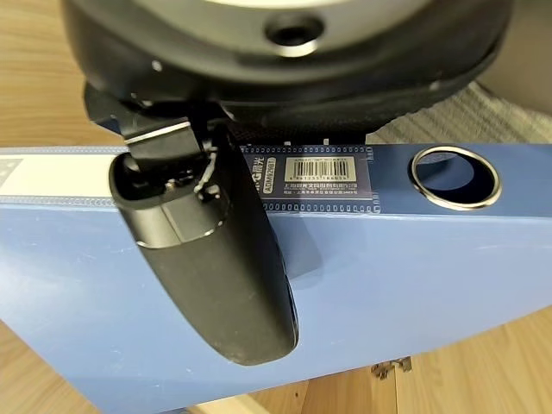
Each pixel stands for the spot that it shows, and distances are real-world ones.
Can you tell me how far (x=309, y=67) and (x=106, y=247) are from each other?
0.331ft

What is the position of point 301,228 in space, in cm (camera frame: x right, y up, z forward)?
(0.9, -0.4, 8.9)

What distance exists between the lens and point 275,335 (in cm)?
7.7

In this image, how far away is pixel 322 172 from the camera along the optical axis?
3.67 inches

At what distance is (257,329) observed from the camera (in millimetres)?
73

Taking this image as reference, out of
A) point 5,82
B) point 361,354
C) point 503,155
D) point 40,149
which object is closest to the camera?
point 503,155

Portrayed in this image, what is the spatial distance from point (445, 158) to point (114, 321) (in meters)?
0.173

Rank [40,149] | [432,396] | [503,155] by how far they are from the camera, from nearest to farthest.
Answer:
1. [503,155]
2. [40,149]
3. [432,396]

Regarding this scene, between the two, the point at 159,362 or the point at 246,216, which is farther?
the point at 159,362

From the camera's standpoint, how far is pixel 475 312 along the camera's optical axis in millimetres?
121

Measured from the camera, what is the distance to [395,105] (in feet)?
0.173

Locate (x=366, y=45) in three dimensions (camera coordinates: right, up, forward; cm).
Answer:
(1.4, 2.6, 4.0)

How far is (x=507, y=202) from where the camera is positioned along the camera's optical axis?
82 millimetres

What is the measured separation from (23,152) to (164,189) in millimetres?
102

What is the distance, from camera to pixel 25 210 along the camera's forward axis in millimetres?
94

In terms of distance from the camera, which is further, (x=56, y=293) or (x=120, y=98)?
(x=56, y=293)

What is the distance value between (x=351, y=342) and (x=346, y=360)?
27 millimetres

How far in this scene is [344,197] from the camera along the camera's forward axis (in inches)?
3.44

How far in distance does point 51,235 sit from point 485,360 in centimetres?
64.0

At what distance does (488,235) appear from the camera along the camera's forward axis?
3.36 inches

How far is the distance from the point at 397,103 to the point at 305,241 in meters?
0.054

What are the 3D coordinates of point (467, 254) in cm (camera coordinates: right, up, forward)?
(6.8, -1.3, 9.3)

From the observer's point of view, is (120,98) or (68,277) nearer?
(120,98)
